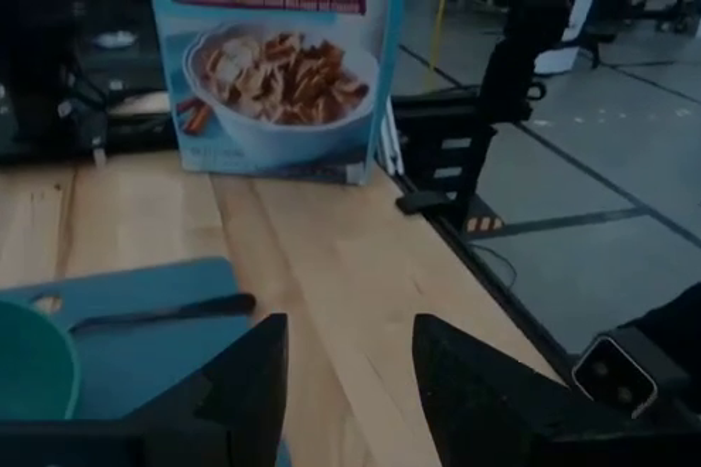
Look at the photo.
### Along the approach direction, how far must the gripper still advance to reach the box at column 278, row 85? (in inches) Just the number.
14.7

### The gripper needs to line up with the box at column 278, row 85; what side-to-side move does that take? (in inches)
1.9 to the left

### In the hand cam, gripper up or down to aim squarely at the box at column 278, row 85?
up

